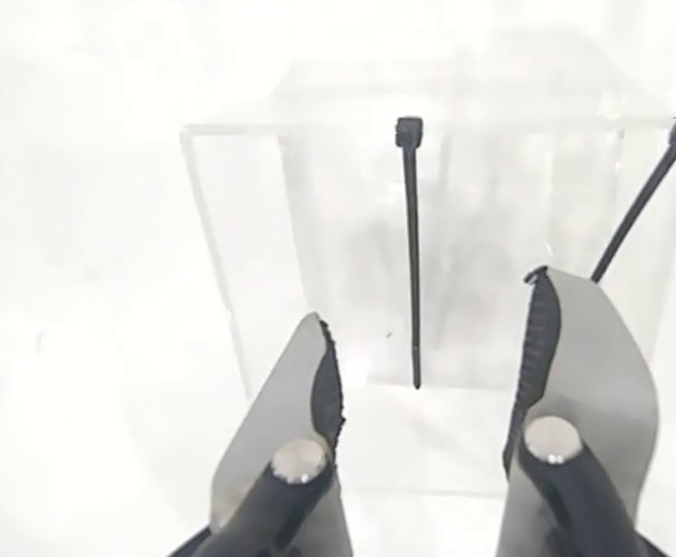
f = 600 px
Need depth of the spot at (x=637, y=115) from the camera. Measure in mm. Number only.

124

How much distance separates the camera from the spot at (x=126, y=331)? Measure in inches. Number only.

7.5

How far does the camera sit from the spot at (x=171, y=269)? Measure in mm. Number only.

175

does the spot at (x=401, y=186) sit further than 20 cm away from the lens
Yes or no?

No.

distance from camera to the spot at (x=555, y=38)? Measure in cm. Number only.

12.3

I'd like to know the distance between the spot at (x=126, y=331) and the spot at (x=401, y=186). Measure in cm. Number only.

10.2

